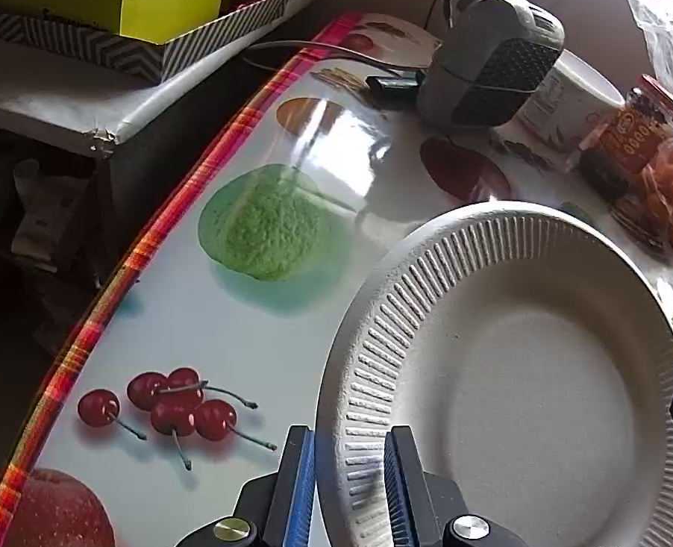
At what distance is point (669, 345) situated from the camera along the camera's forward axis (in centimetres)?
16.3

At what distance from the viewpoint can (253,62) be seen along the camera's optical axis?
47.2cm

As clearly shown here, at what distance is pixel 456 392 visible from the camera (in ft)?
0.468

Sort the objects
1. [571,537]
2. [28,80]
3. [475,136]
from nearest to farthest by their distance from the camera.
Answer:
[571,537] < [28,80] < [475,136]

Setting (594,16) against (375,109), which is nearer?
(375,109)

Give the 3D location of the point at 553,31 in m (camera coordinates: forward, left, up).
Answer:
(0.310, -0.174, 0.204)

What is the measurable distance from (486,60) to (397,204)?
0.139m

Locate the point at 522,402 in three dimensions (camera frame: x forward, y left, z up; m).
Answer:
(0.148, -0.066, -0.044)

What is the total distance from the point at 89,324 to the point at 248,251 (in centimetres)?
9.2

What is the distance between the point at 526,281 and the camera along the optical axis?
16.5 centimetres

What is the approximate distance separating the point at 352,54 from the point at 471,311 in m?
0.356

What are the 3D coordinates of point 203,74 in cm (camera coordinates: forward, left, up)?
(37.4, 11.9, 18.0)

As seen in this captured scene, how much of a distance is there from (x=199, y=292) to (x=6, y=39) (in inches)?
14.75

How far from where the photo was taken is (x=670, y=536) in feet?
0.410

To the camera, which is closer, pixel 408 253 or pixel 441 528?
pixel 441 528

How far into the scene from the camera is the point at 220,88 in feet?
1.457

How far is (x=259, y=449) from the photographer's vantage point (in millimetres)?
181

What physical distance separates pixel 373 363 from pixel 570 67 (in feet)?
1.424

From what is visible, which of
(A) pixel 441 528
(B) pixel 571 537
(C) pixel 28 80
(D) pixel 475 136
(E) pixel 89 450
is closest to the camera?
(A) pixel 441 528

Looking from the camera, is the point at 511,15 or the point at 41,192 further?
the point at 41,192

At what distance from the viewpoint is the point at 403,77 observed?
15.60 inches

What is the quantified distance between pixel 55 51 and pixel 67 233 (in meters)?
0.224

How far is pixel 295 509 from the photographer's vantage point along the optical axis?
0.272 ft
